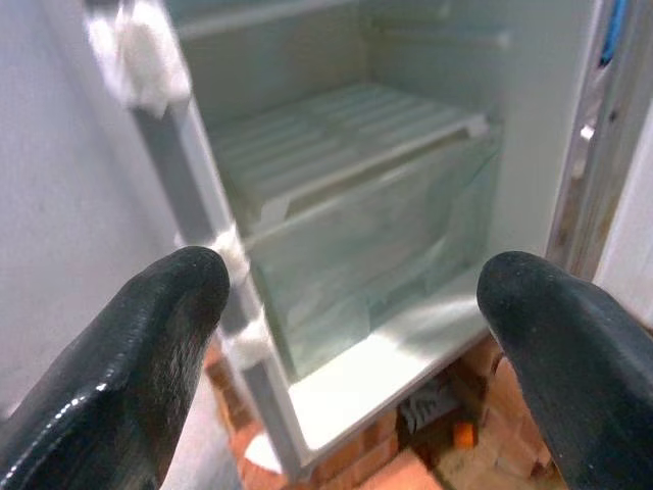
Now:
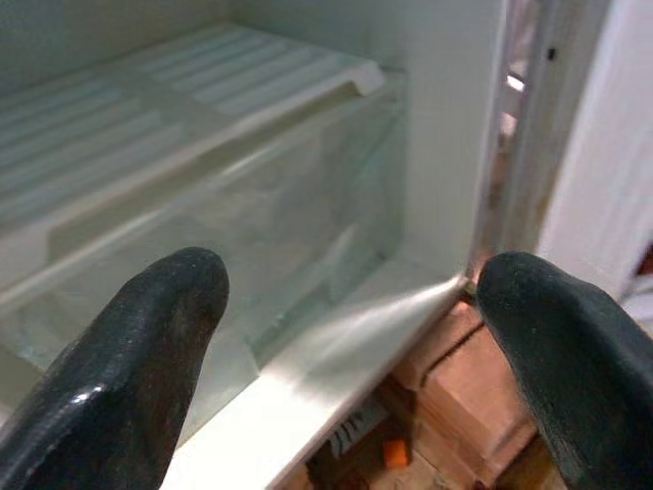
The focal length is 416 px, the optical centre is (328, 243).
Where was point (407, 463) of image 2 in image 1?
[473, 445]
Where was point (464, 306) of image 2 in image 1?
hidden
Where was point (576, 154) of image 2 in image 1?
[631, 189]
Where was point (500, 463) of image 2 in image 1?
hidden
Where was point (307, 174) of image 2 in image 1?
[426, 188]
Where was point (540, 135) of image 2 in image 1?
[603, 173]
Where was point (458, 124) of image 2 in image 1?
[540, 162]
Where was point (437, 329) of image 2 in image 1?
hidden
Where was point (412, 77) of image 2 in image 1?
[507, 127]
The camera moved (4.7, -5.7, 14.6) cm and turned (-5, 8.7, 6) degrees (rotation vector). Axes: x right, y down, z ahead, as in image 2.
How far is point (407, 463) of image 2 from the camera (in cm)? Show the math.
In image 1: (473, 445)
Lens distortion: small
With the camera's turn undone = (473, 445) rotated by (5, -8.7, -6) degrees = (418, 383)
Disparity in y = 383 - 463 = -80 px
Pixels from centre = 383 - 243 = 140 px
Depth = (focal length * move down - pixels from centre * move ahead) / disparity = (416 * (-5.7) - 140 * 14.6) / (-80) = (-2371.2 - 2044) / (-80) = -4415.2 / (-80) = 55.2 cm
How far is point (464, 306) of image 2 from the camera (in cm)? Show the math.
In image 1: hidden, so can't triangulate
Estimated depth: about 48.6 cm
